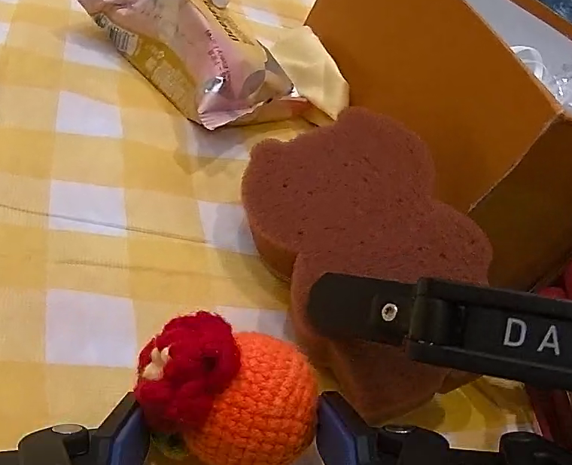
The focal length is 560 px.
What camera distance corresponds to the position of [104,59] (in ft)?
0.88

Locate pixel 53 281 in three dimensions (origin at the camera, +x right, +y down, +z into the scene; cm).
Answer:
(-7.6, 1.5, 17.4)

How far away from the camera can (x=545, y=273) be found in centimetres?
26.6

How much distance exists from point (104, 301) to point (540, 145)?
0.17m

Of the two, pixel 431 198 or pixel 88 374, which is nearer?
pixel 88 374

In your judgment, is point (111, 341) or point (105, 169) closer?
point (111, 341)

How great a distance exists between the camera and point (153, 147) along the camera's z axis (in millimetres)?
239

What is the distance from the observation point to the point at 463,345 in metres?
0.13

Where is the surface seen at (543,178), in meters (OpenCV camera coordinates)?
(0.103, -0.023, 0.207)

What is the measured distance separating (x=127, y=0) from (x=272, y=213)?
138 mm

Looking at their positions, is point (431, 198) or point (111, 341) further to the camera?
point (431, 198)

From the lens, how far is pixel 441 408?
0.21m

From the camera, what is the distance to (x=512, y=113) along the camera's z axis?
20.2 centimetres

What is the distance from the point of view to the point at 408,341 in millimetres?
140

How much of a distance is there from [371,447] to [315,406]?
30 mm

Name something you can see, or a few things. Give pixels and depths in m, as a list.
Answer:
- foil snack packet (192, 63): 0.249 m
- brown bear-shaped sponge (357, 214): 0.200 m
- orange box (425, 71): 0.249 m
- orange crocheted ball (252, 410): 0.122 m

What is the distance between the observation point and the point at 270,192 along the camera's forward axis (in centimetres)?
20.8

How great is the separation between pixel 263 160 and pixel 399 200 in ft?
0.17
